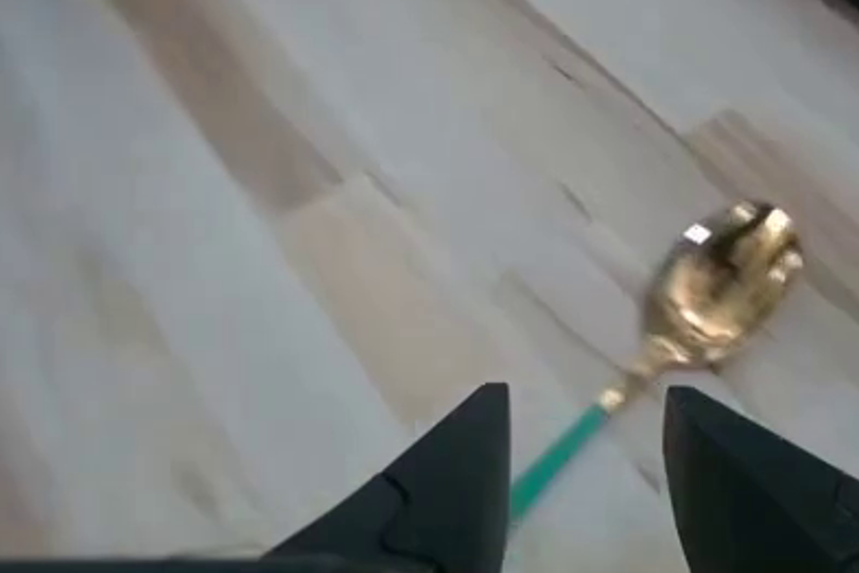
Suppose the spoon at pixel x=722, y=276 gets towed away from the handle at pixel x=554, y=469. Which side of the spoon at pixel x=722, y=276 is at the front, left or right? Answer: Right.
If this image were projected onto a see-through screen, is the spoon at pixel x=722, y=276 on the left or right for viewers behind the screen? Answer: Left.
